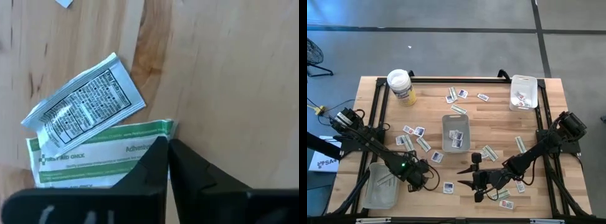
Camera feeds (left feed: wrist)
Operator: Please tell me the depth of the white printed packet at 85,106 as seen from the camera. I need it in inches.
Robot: 3.9 inches
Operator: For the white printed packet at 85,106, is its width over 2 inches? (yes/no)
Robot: no
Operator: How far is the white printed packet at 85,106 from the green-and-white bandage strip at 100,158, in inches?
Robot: 1.1 inches
